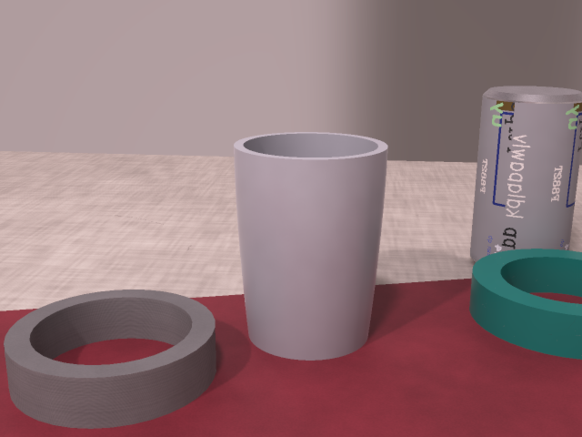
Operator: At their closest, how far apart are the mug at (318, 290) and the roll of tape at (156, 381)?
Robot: 2.2 cm.
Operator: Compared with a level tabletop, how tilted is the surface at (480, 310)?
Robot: 90°.
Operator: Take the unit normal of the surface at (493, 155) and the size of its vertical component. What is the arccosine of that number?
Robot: 90°.
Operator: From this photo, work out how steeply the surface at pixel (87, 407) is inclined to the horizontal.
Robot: 90°.
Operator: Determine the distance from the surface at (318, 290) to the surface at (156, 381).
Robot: 9.0 cm.
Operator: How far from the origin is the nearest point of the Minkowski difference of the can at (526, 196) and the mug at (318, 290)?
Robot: 11.7 cm.
